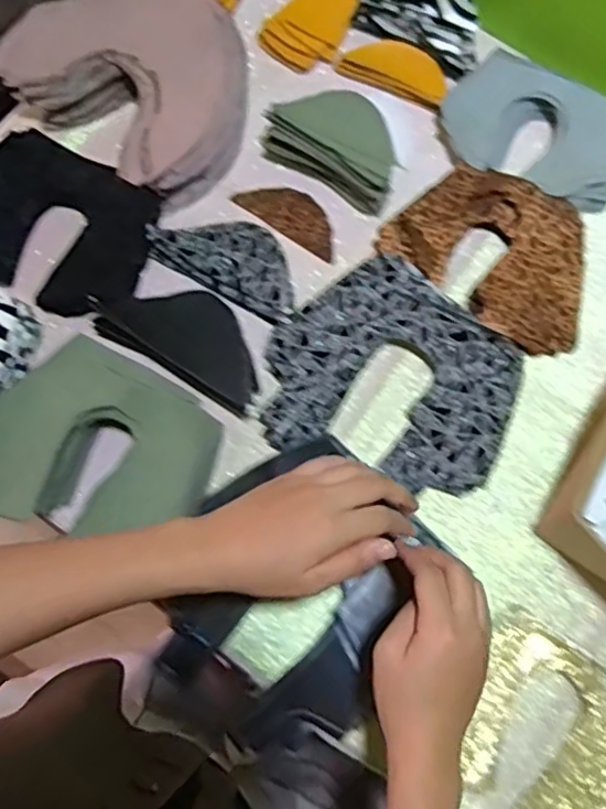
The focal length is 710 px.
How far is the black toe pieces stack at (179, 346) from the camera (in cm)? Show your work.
Edges: (97, 310), (251, 400)
Physical size ≈ 14.4 cm
Apparent size = √((251 - 97)² + (400 - 310)²) = 178 px
Depth = focal length × physical size / apparent size = 710 × 14.4 / 178 = 57.4 cm
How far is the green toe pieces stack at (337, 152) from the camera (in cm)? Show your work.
Edges: (265, 113), (390, 186)
Physical size ≈ 12.7 cm
Apparent size = √((390 - 265)² + (186 - 113)²) = 145 px
Depth = focal length × physical size / apparent size = 710 × 12.7 / 145 = 62.2 cm
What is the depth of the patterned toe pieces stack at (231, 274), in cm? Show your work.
Edges: (149, 230), (293, 308)
Physical size ≈ 14.3 cm
Apparent size = √((293 - 149)² + (308 - 230)²) = 164 px
Depth = focal length × physical size / apparent size = 710 × 14.3 / 164 = 61.9 cm
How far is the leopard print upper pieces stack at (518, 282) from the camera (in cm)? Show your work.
Edges: (387, 221), (574, 345)
Physical size ≈ 19.6 cm
Apparent size = √((574 - 387)² + (345 - 221)²) = 224 px
Depth = focal length × physical size / apparent size = 710 × 19.6 / 224 = 62.1 cm
